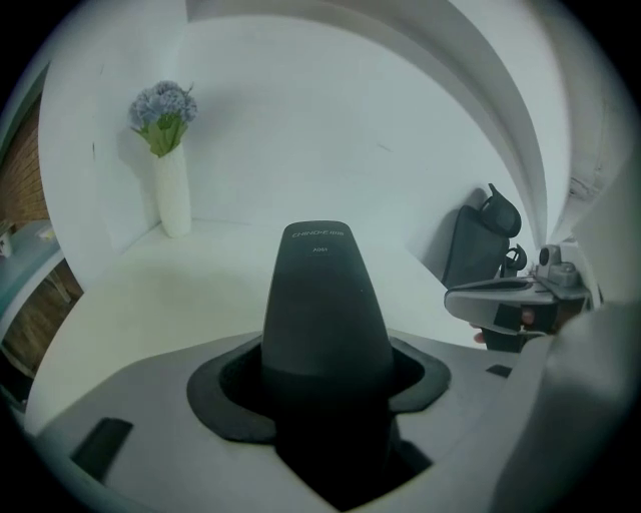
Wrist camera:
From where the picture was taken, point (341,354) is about 2.5 in away.
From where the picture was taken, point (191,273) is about 8.2 in away.
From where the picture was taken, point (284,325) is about 2.9 in away.
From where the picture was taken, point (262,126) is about 10.3 in away.
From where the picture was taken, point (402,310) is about 10.3 in away.
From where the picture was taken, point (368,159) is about 13.6 in away.
